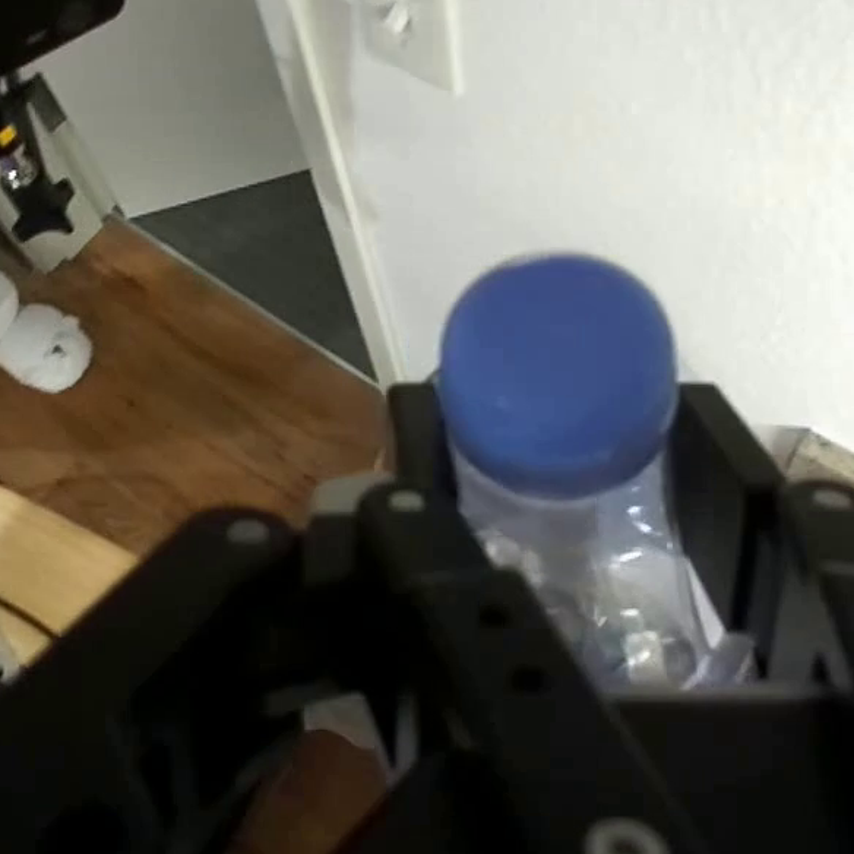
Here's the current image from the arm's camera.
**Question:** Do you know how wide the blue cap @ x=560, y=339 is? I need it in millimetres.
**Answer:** 33 millimetres

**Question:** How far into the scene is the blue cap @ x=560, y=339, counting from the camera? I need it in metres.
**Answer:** 0.149 metres

